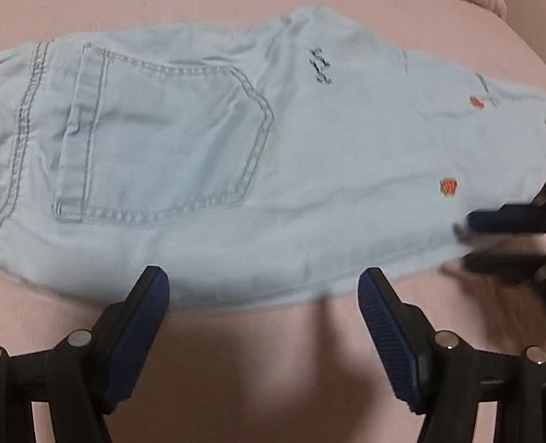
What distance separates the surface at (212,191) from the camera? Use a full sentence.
Looking through the camera, the surface at (212,191) is about 15.6cm away.
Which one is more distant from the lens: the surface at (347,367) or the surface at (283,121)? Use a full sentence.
Seen from the camera, of the surface at (347,367) and the surface at (283,121) the further one is the surface at (283,121).
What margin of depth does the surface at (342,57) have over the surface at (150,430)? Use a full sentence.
Compared with the surface at (150,430), the surface at (342,57) is farther from the lens by 13.1cm.
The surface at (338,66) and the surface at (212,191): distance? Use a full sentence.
The segment joining the surface at (338,66) and the surface at (212,191) has a length of 15.1cm.
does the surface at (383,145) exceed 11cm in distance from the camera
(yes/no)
Yes.
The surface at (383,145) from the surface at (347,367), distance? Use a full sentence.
The distance separating the surface at (383,145) and the surface at (347,367) is roughly 13.8cm.
